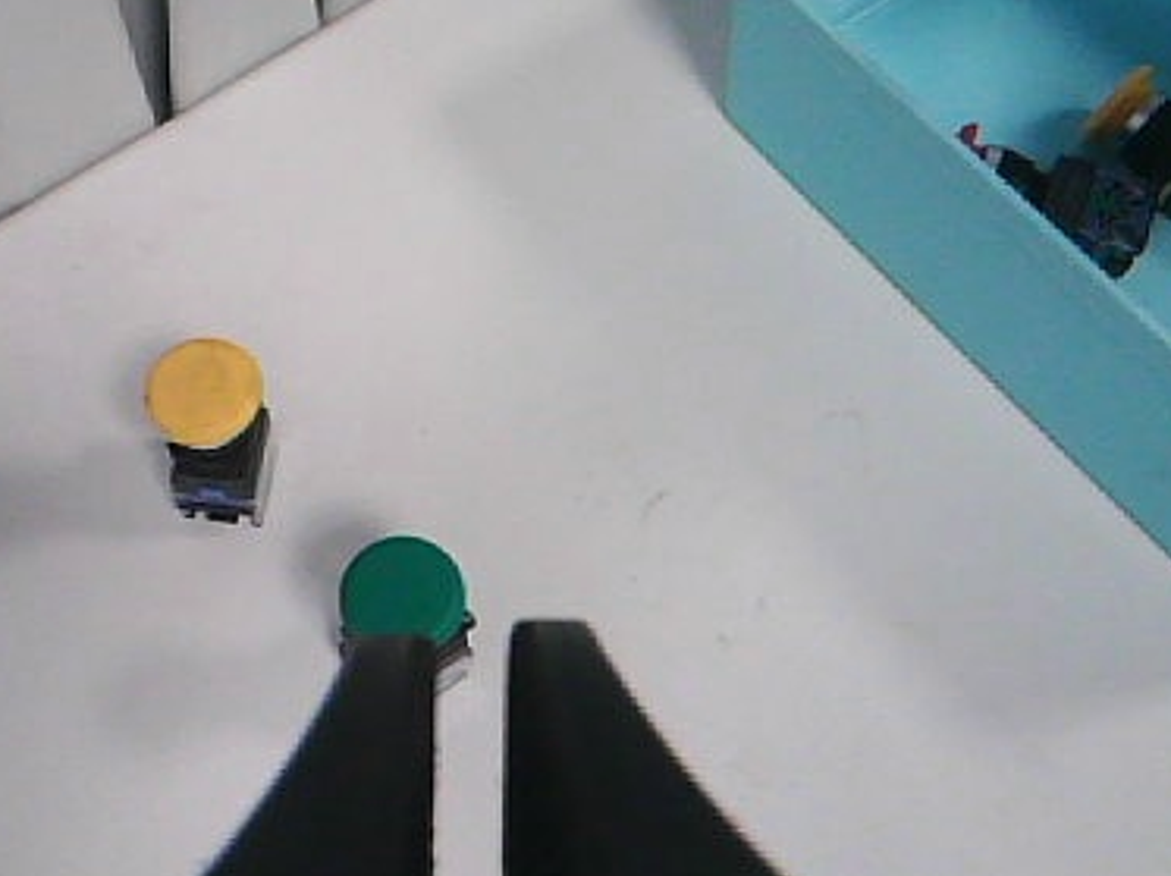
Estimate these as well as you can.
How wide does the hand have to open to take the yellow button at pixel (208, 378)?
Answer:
3.7 centimetres
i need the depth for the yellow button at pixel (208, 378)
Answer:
49.5 centimetres
